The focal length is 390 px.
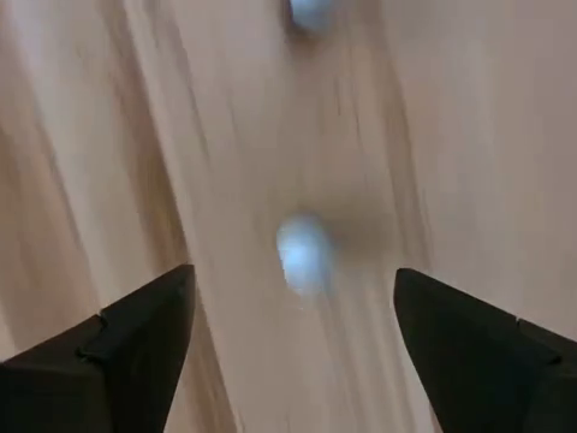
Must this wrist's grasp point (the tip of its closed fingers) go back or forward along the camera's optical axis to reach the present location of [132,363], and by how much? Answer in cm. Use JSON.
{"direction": "back", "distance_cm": 4.2}

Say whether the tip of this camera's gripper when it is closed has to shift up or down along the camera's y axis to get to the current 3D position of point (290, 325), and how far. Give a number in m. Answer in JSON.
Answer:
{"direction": "down", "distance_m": 0.028}

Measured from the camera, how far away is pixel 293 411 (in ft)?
0.580

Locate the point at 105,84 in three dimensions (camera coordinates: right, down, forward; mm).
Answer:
(-75, -53, 154)

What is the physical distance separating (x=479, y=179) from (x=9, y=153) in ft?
0.646

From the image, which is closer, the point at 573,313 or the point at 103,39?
the point at 103,39

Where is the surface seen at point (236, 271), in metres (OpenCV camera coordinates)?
(-0.023, 0.024, 0.167)

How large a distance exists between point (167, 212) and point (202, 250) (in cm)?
2.2

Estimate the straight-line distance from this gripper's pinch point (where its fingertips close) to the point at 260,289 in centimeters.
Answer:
6.2

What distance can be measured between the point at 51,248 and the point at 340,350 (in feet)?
0.441

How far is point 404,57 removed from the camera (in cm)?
15.8

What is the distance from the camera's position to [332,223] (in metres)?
0.166

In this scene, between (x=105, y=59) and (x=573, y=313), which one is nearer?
(x=105, y=59)

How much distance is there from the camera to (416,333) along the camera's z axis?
0.309 ft

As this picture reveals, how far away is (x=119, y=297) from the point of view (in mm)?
166

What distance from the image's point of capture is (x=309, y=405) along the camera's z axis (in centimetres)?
17.7

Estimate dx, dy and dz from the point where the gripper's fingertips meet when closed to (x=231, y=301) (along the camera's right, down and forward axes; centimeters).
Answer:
(-2.9, 1.7, 5.9)

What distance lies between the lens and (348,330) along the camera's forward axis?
0.173m

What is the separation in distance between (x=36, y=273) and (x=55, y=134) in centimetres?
6.1

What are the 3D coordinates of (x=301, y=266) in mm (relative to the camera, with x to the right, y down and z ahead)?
(4, 17, 129)

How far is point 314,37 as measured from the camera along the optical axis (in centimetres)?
15.5

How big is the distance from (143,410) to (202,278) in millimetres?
95

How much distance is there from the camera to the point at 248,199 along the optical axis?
16.3 cm

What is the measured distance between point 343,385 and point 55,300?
13.3 centimetres
